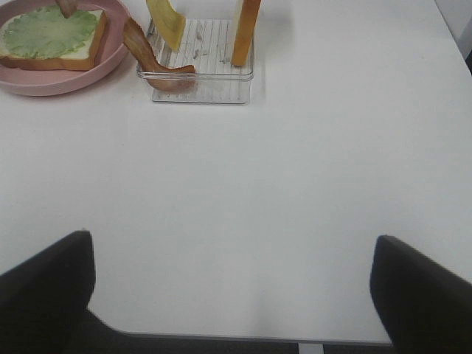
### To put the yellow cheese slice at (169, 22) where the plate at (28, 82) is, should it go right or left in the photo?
left

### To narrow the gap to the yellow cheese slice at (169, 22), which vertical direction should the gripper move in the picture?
up

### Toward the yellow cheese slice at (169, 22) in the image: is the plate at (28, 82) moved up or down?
up

